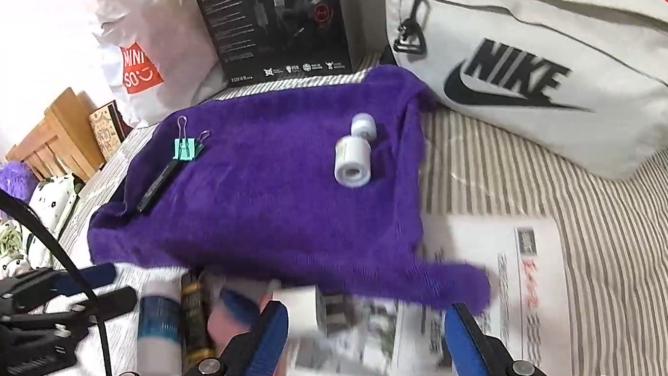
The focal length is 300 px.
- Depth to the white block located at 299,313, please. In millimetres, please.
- 169 millimetres, roughly.
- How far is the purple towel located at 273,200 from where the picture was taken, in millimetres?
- Roughly 252 millimetres.
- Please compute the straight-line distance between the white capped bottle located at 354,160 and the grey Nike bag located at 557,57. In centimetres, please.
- 19.3 centimetres or so.
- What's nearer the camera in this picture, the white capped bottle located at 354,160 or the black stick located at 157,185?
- The white capped bottle is closest.
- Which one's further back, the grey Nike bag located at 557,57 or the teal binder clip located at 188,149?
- I think the teal binder clip.
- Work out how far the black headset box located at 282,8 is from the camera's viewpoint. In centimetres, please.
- 30.5 centimetres from the camera.
